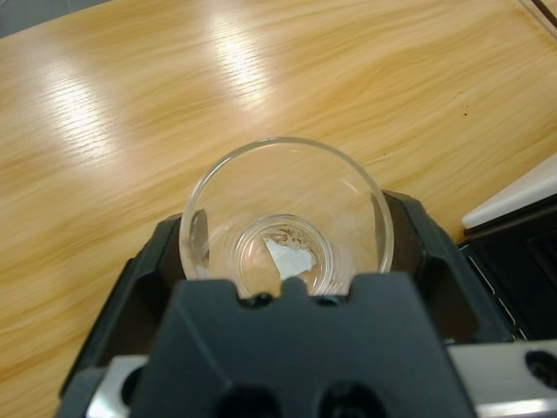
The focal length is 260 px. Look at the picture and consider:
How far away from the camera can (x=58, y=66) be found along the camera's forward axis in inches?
7.87

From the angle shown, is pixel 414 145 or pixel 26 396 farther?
pixel 414 145

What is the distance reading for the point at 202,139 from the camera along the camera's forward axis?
0.623 ft

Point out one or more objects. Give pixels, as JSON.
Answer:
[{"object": "clear glass", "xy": [287, 262]}]

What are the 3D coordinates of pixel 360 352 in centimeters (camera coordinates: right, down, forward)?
(1.3, 2.2, 4.4)

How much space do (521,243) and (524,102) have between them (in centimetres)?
18.7

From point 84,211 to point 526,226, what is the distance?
247 millimetres

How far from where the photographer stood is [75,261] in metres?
0.16

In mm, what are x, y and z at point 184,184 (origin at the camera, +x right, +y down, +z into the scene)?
(-69, -29, 178)

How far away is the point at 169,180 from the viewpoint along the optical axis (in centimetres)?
17.8

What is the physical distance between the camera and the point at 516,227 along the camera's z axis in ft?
0.40

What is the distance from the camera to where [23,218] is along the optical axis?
162mm

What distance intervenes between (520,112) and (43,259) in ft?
1.25

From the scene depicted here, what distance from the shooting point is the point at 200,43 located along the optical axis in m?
0.22

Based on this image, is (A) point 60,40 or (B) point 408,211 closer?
(B) point 408,211

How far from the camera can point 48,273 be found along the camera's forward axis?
15.4cm

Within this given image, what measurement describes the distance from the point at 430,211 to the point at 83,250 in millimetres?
233

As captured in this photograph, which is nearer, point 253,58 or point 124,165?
point 124,165
